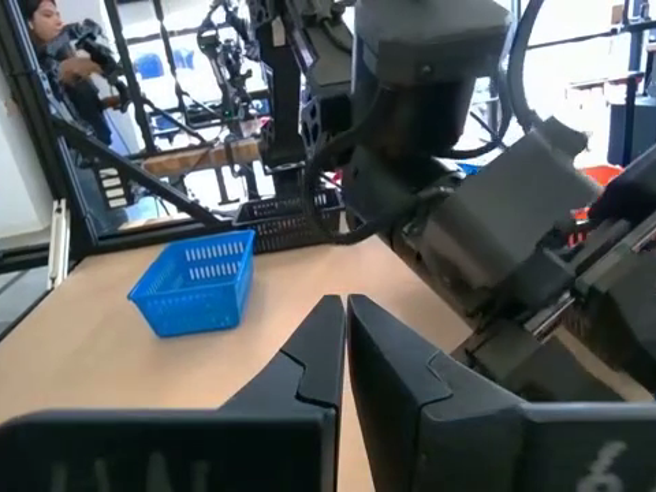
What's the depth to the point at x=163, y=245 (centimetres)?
75
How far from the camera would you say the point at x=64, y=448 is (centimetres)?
3
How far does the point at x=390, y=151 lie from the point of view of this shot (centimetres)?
21
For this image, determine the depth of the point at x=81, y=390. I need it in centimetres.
40
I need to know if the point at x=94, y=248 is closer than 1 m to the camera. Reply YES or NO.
YES
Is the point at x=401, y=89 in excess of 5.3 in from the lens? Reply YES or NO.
YES
